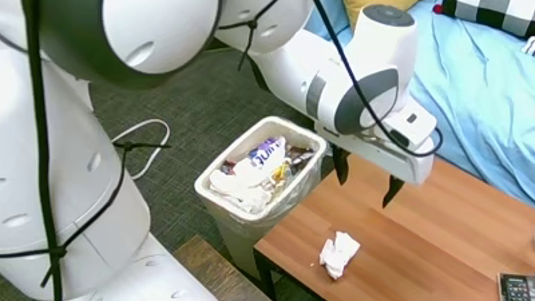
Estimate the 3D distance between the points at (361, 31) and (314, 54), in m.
0.064
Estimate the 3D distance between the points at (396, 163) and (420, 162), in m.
0.049
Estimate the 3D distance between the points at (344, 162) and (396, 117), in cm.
17.2
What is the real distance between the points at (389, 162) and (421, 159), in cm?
6.2
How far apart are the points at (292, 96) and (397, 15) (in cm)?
16.8
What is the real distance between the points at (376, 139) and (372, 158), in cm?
3.9
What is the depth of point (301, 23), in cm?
45.2
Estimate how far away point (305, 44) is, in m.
0.658
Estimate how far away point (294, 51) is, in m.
0.654
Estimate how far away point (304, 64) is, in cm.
64.2
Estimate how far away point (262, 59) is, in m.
0.640
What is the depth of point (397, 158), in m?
0.781
